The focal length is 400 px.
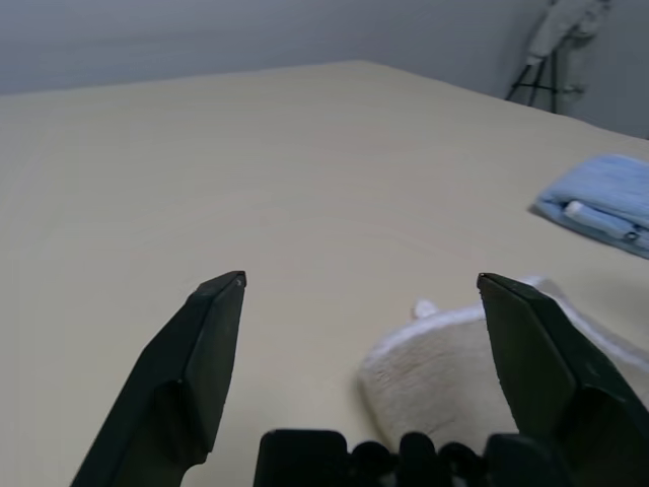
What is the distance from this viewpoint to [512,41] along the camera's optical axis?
178.5 centimetres

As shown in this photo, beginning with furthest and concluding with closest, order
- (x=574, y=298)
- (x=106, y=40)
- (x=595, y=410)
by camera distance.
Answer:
1. (x=106, y=40)
2. (x=574, y=298)
3. (x=595, y=410)

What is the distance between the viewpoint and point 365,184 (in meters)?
0.432

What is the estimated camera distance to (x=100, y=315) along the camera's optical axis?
261mm

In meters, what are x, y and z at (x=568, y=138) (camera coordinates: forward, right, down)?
(0.583, 0.359, -0.159)

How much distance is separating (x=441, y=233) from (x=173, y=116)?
44.6 centimetres

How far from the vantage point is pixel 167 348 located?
7.8 cm

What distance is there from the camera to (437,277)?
1.000ft

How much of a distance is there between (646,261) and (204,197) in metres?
0.397

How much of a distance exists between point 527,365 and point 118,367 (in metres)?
0.219

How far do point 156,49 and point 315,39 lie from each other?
0.423 meters

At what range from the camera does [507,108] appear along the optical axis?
0.703 metres

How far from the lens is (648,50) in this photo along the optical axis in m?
1.738

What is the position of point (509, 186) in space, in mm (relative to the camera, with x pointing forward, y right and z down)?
(443, 206, -67)

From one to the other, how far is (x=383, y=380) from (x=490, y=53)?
1.887 m

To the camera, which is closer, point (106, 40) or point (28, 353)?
point (28, 353)

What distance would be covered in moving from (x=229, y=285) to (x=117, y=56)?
34.08 inches

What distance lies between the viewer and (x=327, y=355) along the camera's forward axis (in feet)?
0.788

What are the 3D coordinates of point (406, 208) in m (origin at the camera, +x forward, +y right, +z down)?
(0.391, 0.080, -0.037)

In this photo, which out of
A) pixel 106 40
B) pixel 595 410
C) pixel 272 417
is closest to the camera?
pixel 595 410

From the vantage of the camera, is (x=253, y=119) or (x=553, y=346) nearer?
(x=553, y=346)

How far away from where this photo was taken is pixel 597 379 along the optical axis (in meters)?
0.072

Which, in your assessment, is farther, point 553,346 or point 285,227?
point 285,227
